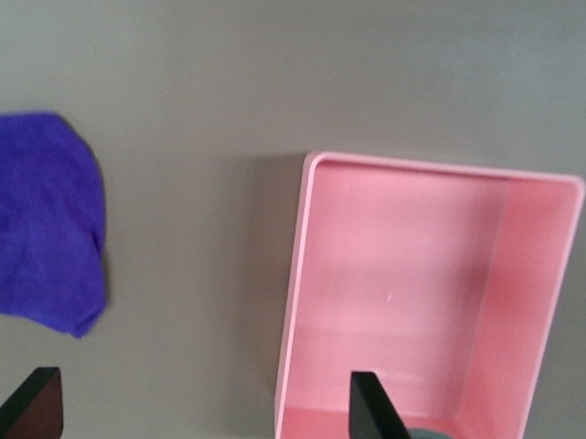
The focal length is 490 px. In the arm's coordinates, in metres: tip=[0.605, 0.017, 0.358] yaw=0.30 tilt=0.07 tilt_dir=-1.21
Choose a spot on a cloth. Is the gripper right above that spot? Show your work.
Cloth: at (32, 221)
Going straight down, the gripper lands at: (227, 196)
Offset right in the image ≈ -0.202 m
Offset up in the image ≈ -0.020 m
Image right, in the arm's axes = (cos(yaw), sin(yaw)) = (cos(0.30), sin(0.30)) = (0.955, 0.296)
Image up, in the arm's axes = (-sin(yaw), cos(yaw)) = (-0.296, 0.955)
Move = offset right × image right + offset up × image up = -0.202 × (0.955, 0.296) + (-0.020) × (-0.296, 0.955) = (-0.187, -0.079) m
New position = tip + move = (0.605, 0.017) + (-0.187, -0.079) = (0.418, -0.062) m
Length of the move = √((-0.187)² + (-0.079)²) = 0.203 m
Lined up (within 0.02 m)? 0.203 ≥ 0.02, so no
